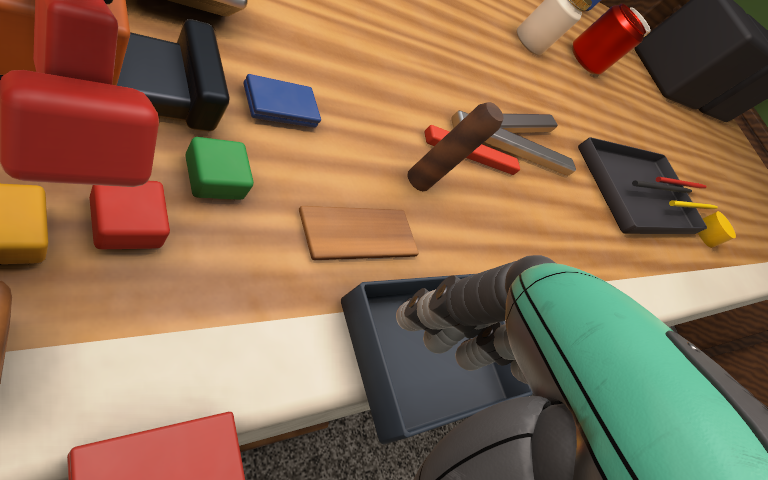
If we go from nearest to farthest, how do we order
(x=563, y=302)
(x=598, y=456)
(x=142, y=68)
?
(x=598, y=456), (x=563, y=302), (x=142, y=68)

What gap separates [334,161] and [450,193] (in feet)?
0.589

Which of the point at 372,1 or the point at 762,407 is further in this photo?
the point at 372,1

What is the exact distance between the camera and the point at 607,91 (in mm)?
1251

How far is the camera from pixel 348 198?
1.819ft

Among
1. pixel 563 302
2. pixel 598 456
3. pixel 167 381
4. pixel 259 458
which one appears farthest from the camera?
pixel 259 458

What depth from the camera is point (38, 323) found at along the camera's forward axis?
0.333 meters

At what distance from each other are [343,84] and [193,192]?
11.31 inches

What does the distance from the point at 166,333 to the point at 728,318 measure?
3.151 meters

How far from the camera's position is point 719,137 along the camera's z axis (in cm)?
171.4

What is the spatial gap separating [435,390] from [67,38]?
1.343ft

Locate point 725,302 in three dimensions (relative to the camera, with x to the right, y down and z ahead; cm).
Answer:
(72.5, 13.3, 104.9)

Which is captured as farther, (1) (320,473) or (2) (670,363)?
(1) (320,473)

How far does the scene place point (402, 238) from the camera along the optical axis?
0.562 m

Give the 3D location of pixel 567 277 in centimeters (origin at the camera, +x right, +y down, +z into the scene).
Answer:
(4.5, 0.9, 12.1)

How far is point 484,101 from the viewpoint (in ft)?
2.782

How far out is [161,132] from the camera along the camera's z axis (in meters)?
0.457

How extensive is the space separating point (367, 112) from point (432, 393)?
1.190ft

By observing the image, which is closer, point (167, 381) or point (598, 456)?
point (598, 456)

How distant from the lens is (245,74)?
0.553m

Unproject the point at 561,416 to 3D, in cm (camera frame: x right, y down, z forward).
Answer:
(3.3, 3.3, 9.2)

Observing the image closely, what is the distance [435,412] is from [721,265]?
98.3 cm

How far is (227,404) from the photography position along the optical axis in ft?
1.241
